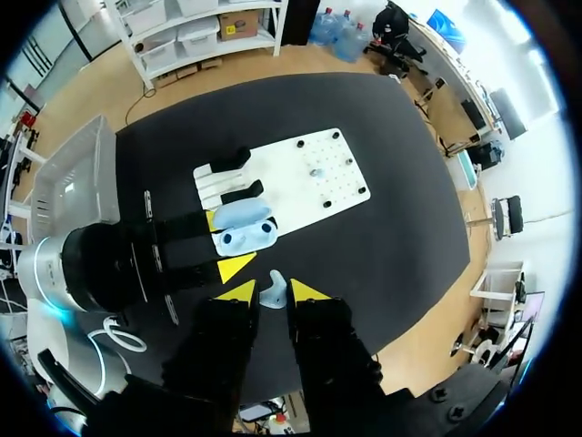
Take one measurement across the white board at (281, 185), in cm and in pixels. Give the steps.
True span ≈ 15.7 cm
Edges: (268, 145), (296, 229)
Span in the image = sqrt((296 - 268)^2 + (229 - 145)^2) = 89 px
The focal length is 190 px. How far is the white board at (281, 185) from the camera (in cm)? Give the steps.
Depth = focal length * true span / span in the image = 190 * 15.7 / 89 = 33.5 cm
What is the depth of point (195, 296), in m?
0.283
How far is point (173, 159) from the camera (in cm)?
31.3
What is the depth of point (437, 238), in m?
0.366
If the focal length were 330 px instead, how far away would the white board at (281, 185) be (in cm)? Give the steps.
Depth = focal length * true span / span in the image = 330 * 15.7 / 89 = 58.2 cm
